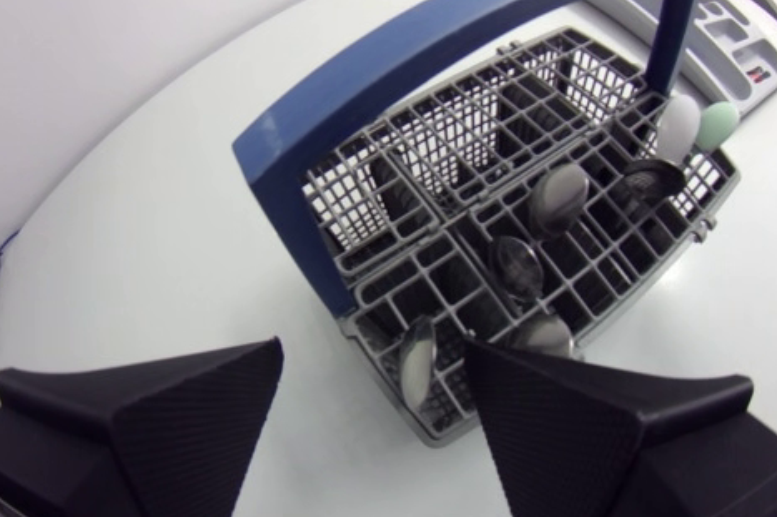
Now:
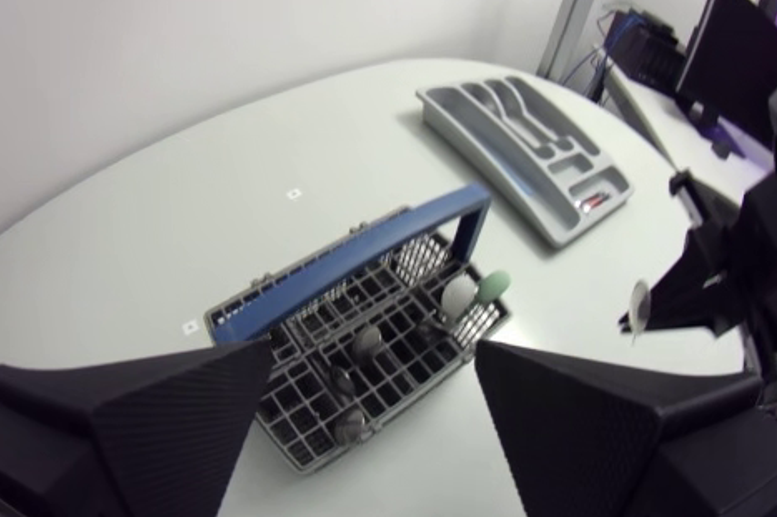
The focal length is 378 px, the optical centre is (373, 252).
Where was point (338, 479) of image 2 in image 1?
hidden
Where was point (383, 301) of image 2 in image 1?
[567, 139]
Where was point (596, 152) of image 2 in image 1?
[745, 21]
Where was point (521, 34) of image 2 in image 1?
out of view
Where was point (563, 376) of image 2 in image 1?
on the gripper
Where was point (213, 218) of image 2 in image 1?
hidden
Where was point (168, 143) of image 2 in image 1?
[252, 35]
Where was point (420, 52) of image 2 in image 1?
out of view
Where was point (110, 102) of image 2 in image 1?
[175, 3]
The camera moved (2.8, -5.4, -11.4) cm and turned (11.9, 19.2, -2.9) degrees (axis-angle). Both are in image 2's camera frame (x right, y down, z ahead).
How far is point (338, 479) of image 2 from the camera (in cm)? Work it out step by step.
Same point in image 1: hidden, so can't triangulate
Depth: about 31.8 cm
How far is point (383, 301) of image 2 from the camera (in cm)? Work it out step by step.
Same point in image 1: (567, 139)
Lens distortion: too large to triangulate
Depth: about 30.1 cm
